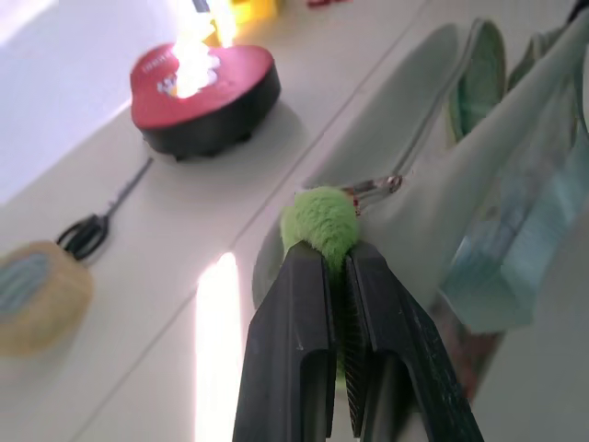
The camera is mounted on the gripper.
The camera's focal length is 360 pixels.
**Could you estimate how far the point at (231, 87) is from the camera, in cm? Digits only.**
43.5

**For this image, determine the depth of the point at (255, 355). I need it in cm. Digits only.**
6.1

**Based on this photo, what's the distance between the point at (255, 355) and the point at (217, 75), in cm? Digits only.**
45.6

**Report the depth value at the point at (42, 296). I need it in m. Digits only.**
0.350

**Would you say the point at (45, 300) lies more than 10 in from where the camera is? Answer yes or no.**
Yes

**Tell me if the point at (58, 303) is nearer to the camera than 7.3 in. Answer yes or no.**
No

